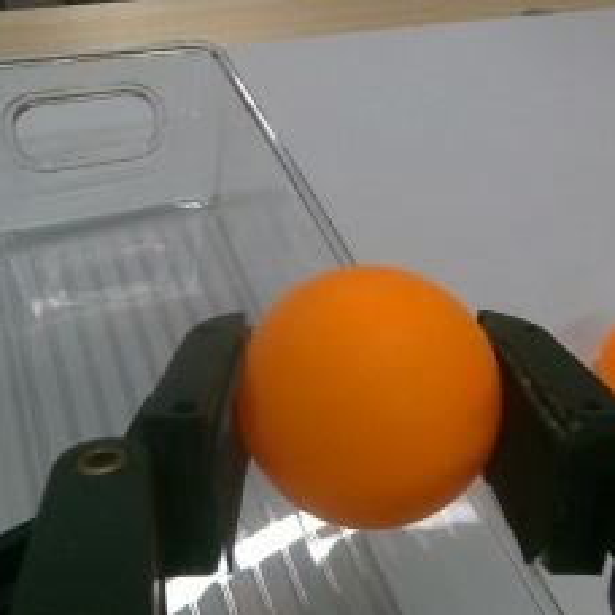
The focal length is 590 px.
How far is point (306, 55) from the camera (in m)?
0.344
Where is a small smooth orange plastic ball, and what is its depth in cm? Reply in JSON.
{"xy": [370, 400], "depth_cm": 6.9}
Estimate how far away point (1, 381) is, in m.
0.201
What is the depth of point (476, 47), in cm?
37.9
